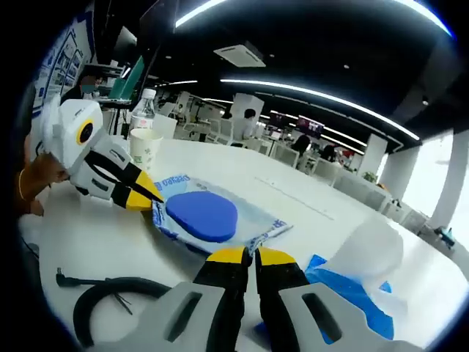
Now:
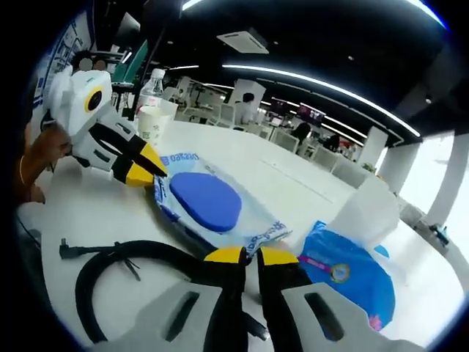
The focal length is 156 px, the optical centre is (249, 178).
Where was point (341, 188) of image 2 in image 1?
[342, 203]
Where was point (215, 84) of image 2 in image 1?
[213, 99]
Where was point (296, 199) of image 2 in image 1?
[295, 221]
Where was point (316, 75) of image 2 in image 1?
[314, 86]
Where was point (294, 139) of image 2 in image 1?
[294, 153]
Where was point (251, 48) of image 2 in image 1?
[248, 62]
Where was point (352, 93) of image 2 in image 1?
[349, 102]
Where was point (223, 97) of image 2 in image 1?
[223, 112]
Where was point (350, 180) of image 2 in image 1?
[351, 191]
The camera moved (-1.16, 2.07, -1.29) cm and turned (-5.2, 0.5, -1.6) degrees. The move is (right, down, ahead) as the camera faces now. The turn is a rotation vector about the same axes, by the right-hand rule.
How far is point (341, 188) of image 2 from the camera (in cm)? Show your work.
In image 1: (342, 203)
Lens distortion: too large to triangulate
Estimated depth ~ 65.0 cm
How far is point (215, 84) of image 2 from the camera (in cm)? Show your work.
In image 1: (213, 99)
Lens distortion: too large to triangulate
Estimated depth ~ 441.8 cm
